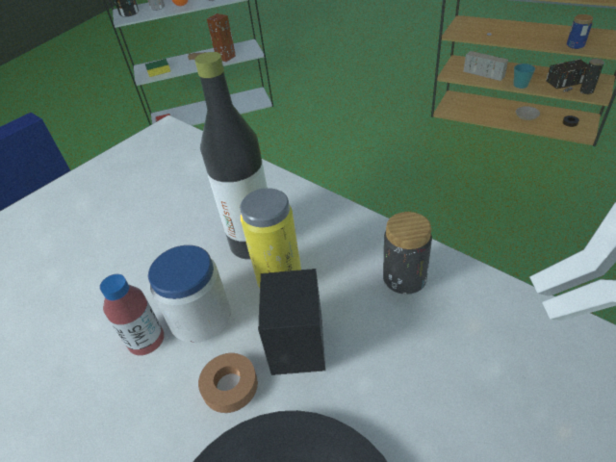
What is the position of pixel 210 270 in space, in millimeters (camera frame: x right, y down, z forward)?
(-118, 48, 577)

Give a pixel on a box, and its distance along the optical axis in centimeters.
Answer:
[291, 321], 51.8 centimeters

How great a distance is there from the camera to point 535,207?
5.950 feet

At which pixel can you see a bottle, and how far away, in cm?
(131, 315), 56.9 cm

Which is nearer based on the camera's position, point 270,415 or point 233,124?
point 270,415

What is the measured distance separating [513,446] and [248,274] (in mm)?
399

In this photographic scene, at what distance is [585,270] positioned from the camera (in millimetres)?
228

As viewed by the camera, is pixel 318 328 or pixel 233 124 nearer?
pixel 318 328

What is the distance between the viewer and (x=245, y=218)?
575 millimetres

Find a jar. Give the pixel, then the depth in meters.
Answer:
[190, 293], 0.562 meters

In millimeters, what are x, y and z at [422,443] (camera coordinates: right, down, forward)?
(122, 227, 512)

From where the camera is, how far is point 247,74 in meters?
2.818

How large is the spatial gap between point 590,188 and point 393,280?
62.54 inches

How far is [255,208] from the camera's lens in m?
0.581

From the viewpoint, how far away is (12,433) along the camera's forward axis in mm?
563

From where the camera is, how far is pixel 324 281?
0.683 meters

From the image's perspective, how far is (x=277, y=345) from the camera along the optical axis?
0.538 m

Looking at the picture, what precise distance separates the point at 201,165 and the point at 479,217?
123.5 centimetres

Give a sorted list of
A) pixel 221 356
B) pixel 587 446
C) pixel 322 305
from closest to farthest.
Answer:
pixel 587 446 < pixel 221 356 < pixel 322 305

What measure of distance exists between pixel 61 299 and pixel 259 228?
0.346m
